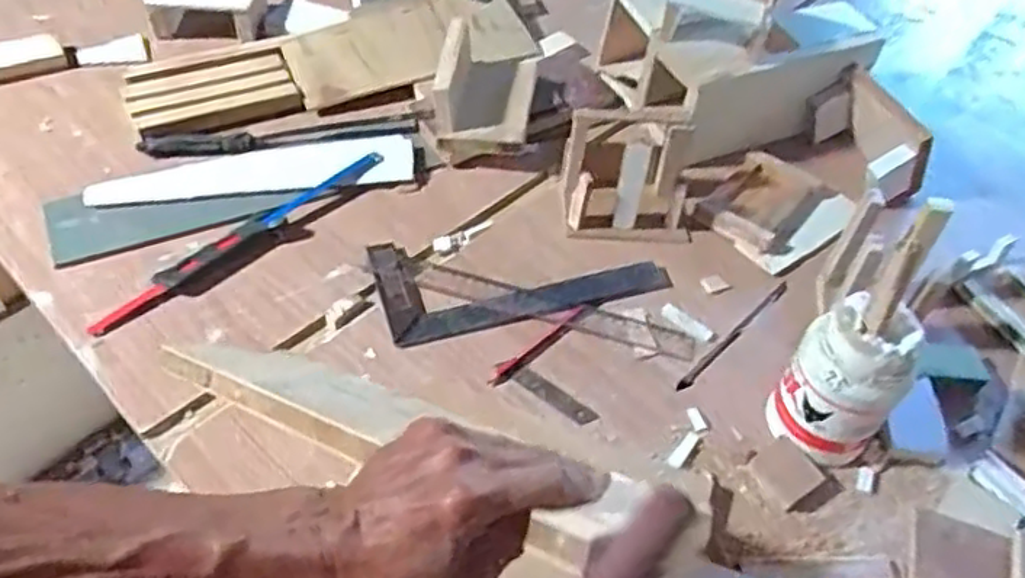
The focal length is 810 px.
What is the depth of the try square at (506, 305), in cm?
73.9
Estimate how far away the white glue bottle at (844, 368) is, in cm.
60.1
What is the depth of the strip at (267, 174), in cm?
79.9
